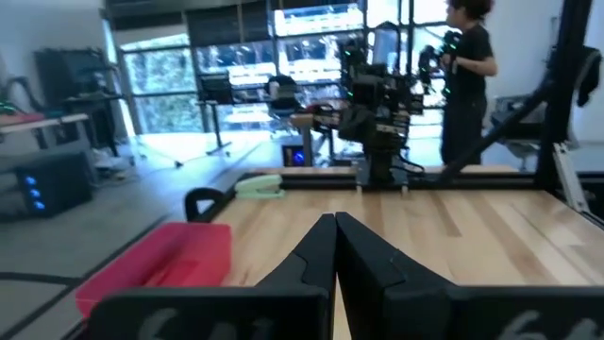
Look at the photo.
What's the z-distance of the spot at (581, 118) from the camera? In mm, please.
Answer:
roughly 3345 millimeters
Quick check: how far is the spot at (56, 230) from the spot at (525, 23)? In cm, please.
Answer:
roughly 541.5 centimeters
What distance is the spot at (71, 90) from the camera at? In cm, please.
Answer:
roughly 352.6 centimeters
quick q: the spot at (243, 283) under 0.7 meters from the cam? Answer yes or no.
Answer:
yes
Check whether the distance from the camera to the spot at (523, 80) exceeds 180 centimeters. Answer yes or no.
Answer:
yes
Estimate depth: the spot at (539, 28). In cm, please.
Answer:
roughly 371.5 centimeters
